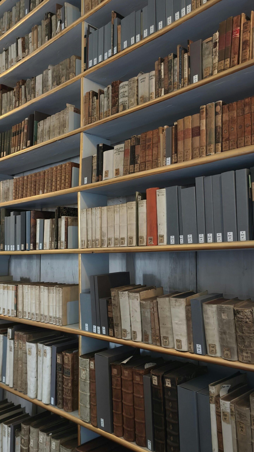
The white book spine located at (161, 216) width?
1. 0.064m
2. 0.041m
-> 2
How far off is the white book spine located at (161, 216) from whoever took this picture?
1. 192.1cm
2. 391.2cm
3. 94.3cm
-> 1
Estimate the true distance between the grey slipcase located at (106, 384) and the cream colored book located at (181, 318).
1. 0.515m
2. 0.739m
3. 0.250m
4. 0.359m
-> 1
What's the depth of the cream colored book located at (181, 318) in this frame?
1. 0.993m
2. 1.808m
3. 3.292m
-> 2
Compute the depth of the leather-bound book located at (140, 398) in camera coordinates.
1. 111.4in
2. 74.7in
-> 2
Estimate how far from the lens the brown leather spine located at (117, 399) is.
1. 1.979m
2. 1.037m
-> 1
